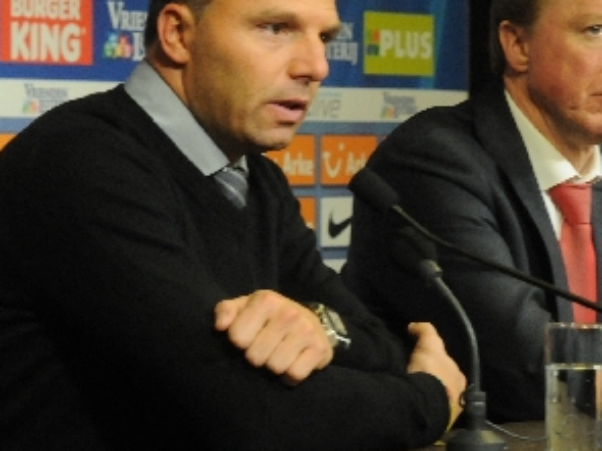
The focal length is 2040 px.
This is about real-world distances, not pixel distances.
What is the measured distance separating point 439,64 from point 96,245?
293cm

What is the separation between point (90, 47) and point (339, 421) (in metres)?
2.12

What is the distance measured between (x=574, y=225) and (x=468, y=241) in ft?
1.11

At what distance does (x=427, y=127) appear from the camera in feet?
11.0

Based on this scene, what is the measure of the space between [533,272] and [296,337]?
3.03 ft

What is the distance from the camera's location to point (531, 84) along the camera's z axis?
350 centimetres

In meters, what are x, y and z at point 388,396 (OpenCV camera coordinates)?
(0.11, 0.21, 2.55)

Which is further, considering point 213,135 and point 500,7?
point 500,7

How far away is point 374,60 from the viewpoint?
5.15 metres

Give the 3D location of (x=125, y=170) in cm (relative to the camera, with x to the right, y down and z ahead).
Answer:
(-22, -7, 260)

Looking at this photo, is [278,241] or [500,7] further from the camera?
[500,7]

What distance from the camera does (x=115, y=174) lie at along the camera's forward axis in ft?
8.49

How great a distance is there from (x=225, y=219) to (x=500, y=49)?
35.6 inches

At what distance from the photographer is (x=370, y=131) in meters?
5.14

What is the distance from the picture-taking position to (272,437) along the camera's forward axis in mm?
2429

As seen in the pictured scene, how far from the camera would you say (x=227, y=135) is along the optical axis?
9.41 ft

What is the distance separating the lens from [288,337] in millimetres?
2484

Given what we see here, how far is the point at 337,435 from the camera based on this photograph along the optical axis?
97.5 inches

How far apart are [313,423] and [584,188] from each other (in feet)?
3.80

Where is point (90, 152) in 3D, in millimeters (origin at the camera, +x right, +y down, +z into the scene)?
(-268, -94, 2621)
